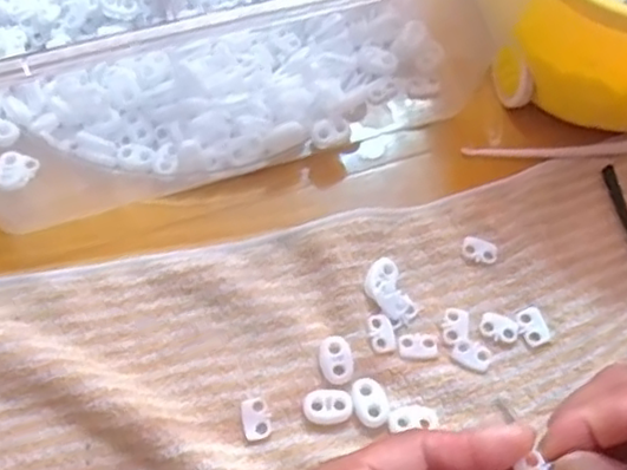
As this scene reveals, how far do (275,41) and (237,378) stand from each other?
0.20 meters

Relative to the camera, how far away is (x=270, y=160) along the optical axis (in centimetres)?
39.3

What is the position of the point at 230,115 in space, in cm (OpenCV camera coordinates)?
(-4.4, -6.3, 39.3)

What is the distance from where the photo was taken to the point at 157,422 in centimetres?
32.4

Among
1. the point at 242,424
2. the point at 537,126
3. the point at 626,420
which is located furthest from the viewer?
the point at 537,126

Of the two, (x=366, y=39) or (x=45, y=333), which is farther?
(x=366, y=39)

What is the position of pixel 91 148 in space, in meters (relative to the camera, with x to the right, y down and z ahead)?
(-0.118, -0.046, 0.396)

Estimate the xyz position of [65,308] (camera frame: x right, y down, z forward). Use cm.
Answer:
(-11.9, 3.6, 35.9)

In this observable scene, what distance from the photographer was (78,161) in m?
0.39

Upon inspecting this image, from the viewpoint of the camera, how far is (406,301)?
363mm

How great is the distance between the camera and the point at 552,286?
0.37 metres

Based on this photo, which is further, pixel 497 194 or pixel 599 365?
pixel 497 194

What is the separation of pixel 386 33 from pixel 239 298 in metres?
0.18

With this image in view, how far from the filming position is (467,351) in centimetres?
35.2

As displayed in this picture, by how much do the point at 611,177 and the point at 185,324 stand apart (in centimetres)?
24.1

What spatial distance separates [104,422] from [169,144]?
14.9 cm

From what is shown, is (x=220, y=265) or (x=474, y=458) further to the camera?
(x=220, y=265)

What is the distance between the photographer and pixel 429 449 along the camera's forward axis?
0.902ft

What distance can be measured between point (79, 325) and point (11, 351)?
32 mm

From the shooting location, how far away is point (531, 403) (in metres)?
0.35

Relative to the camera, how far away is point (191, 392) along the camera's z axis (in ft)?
1.12

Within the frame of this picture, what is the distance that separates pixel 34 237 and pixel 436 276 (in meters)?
0.21

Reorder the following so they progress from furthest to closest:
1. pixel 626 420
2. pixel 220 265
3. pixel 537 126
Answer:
pixel 537 126
pixel 220 265
pixel 626 420
